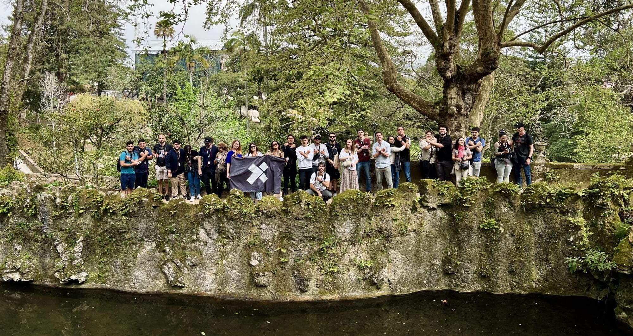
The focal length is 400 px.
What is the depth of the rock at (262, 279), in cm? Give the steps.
Endpoints: (253, 278), (272, 278)
Physical size ≈ 36.9 cm
Size in pixels = 272 - 253 = 19 px
Depth = focal length × physical size / size in pixels = 400 × 36.9 / 19 = 776.8 cm
